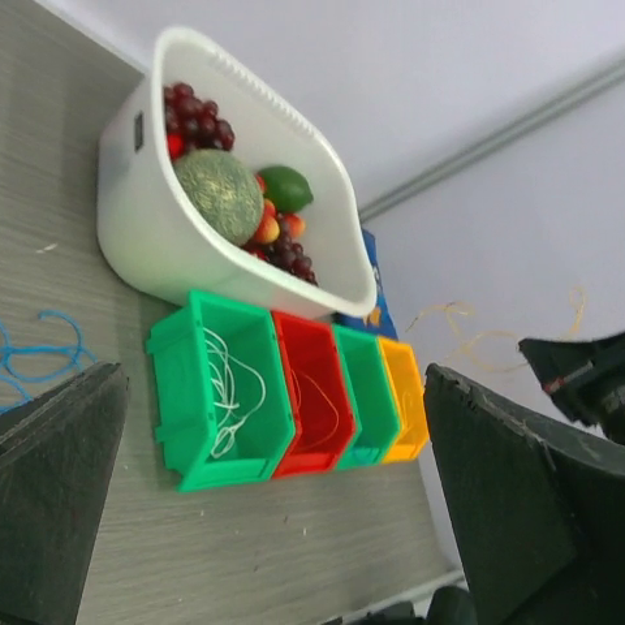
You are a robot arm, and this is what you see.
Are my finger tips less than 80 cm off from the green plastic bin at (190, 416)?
yep
